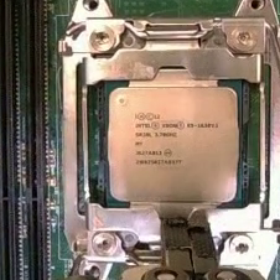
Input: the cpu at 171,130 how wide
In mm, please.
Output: Side to side, the width of the cpu at 171,130 is about 42 millimetres.
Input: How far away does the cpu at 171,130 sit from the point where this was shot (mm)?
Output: The cpu at 171,130 lies at roughly 159 millimetres from the camera.
